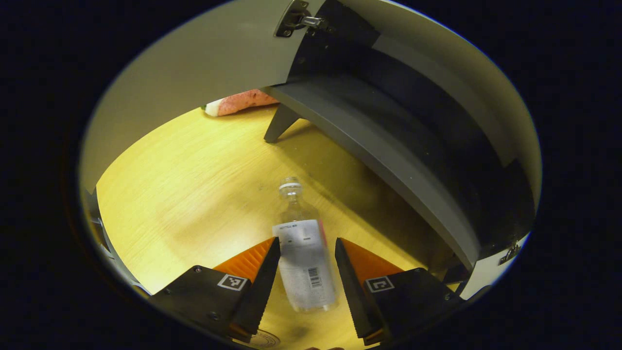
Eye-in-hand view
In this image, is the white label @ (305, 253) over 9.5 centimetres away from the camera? yes
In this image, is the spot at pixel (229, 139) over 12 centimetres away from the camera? yes
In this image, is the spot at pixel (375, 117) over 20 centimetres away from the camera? no
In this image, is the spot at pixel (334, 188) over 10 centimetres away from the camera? yes
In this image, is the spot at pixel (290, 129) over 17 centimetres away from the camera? yes
